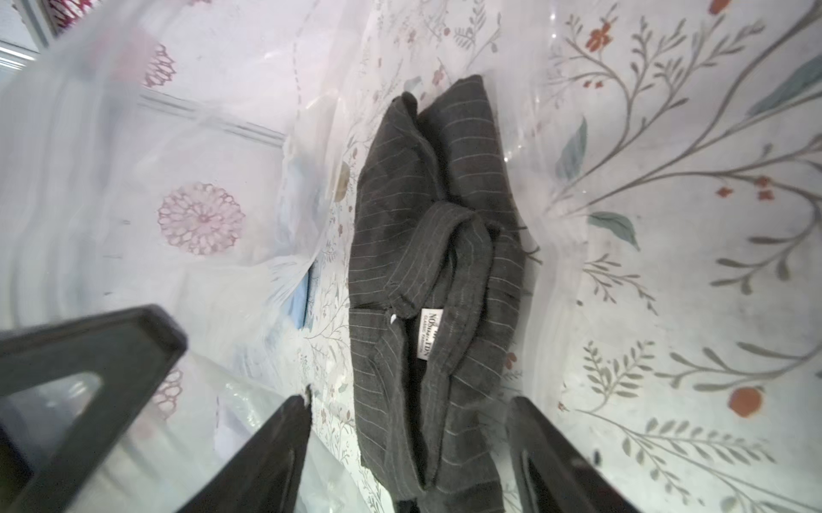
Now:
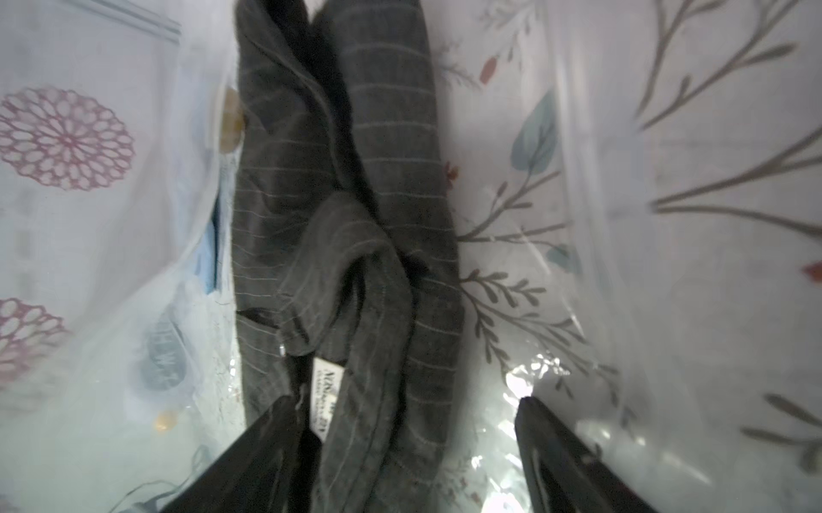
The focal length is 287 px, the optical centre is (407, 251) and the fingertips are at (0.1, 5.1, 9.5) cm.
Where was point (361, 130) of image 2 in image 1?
[457, 162]
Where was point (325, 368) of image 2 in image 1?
[430, 313]
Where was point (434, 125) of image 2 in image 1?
[499, 155]
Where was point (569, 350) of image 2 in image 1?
[608, 273]
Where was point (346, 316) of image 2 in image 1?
[445, 276]
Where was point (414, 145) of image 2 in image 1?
[489, 165]
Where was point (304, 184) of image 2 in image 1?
[414, 201]
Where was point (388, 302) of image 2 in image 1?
[475, 253]
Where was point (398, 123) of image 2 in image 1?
[480, 154]
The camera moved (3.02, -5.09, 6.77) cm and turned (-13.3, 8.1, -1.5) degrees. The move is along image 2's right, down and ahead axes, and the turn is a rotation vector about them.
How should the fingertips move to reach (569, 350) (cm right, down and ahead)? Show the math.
Same point in image 1: (608, 273)
Lens distortion: small
Corrected for the turn = (608, 273) rotated by (13.3, -8.1, 1.5) degrees = (554, 211)
Shift in y = 211 - 350 = -139 px
Pixels from centre = 211 - 251 = -40 px
Depth = (focal length * move down - pixels from centre * move ahead) / shift = (287 * (-5.09) - (-40) * 6.77) / (-139) = (-1460.83 - (-270.8)) / (-139) = -1190.03 / (-139) = 8.6 cm
Right of the camera ~ 4.8 cm
Down from the camera ~ 2.8 cm
From the fingertips = (right, down, depth) - fingertips = (4.8, 2.8, 8.6) - (0.1, 5.1, 9.5) = (4.7, -2.3, -0.9) cm
Would closing now pinch that exact spot? no
